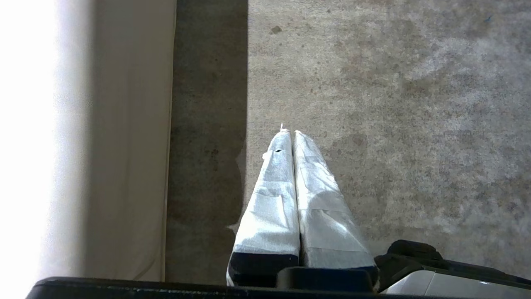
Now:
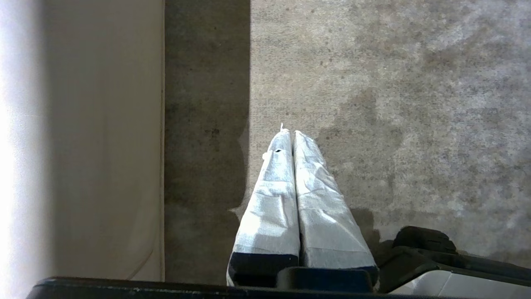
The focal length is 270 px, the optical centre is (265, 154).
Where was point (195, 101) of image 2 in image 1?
[196, 124]
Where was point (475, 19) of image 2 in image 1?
[443, 54]
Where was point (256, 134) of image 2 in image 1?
[253, 154]
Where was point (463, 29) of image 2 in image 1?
[434, 62]
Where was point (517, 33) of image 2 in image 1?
[481, 66]
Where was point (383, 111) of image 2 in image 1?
[369, 133]
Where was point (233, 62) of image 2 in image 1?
[232, 90]
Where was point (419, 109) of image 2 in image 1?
[401, 131]
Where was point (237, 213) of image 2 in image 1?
[233, 229]
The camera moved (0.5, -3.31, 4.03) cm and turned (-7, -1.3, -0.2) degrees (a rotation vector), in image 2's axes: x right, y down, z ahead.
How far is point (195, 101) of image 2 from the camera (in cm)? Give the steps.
In image 1: (196, 124)
Lens distortion: small
With the camera's turn undone = (196, 124) rotated by (7, 1.3, 0.2) degrees = (201, 90)
Disparity in y = 90 - 101 = -11 px
Pixels from centre = 90 - 154 = -64 px
Depth = (focal length · move down - pixels from centre · move ahead) / disparity = (270 · (-3.31) - (-64) · 4.03) / (-11) = (-893.7 - (-257.92)) / (-11) = -635.78 / (-11) = 57.8 cm
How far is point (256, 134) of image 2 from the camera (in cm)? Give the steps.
In image 1: (253, 154)
Lens distortion: small
With the camera's turn undone = (253, 154) rotated by (7, 1.3, 0.2) degrees = (259, 121)
Disparity in y = 121 - 134 = -13 px
Pixels from centre = 121 - 154 = -33 px
Depth = (focal length · move down - pixels from centre · move ahead) / disparity = (270 · (-3.31) - (-33) · 4.03) / (-13) = (-893.7 - (-132.99)) / (-13) = -760.71 / (-13) = 58.5 cm
